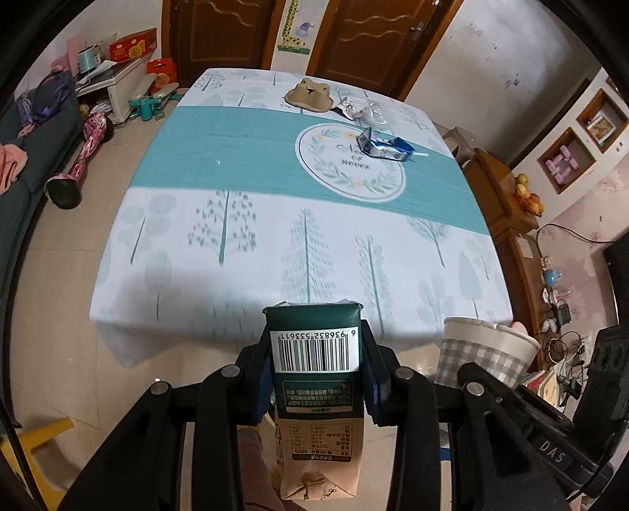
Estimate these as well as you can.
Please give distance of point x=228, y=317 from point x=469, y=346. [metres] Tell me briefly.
Point x=228, y=317 and point x=469, y=346 sit about 0.22 meters from each other.

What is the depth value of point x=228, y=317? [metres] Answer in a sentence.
From where the picture was taken, point x=228, y=317 is about 0.23 meters away.

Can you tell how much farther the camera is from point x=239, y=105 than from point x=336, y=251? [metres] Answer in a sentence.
The difference in camera distance, point x=239, y=105 minus point x=336, y=251, is 0.09 meters.

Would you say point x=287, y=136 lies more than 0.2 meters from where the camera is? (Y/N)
Y

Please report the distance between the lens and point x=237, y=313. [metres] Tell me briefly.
The photo places point x=237, y=313 at a depth of 0.24 meters.

